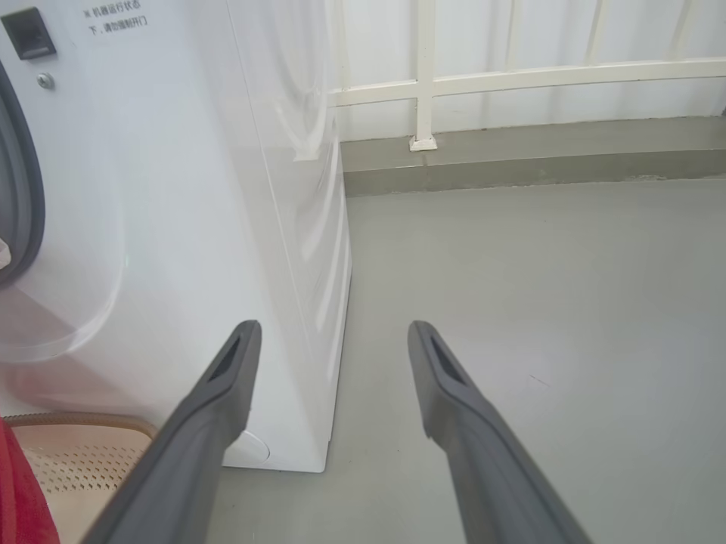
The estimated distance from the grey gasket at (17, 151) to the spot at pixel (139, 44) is 12.5 cm.
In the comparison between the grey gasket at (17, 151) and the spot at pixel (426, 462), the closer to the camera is the grey gasket at (17, 151).
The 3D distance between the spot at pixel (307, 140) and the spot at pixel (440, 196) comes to 67.9 cm.
